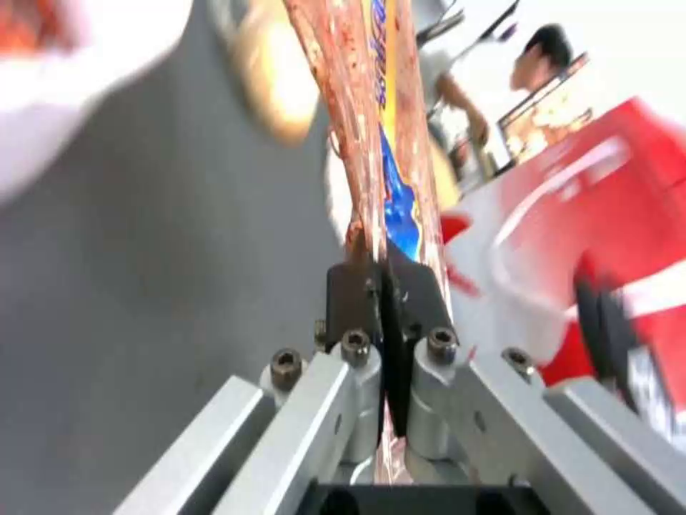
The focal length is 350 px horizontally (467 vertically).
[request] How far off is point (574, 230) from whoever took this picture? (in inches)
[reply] 12.9 inches
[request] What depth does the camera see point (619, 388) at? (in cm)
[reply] 20.2 centimetres
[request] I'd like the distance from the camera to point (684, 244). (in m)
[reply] 0.267 metres
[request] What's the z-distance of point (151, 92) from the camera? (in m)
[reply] 0.234 metres
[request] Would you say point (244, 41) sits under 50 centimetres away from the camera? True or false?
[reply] True
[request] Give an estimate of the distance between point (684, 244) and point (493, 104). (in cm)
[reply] 193.7 centimetres
